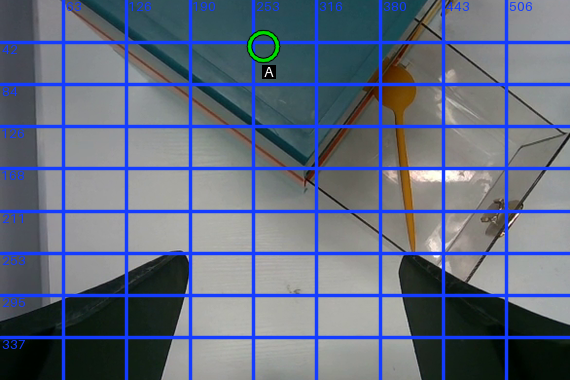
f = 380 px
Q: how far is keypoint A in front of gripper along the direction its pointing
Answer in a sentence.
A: The remaining forward travel before the fingers are even with keypoint A is 0.123 meters.
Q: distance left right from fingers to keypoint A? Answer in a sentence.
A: Compared with the fingertips, keypoint A sits off to the side by 0.020 meters left.
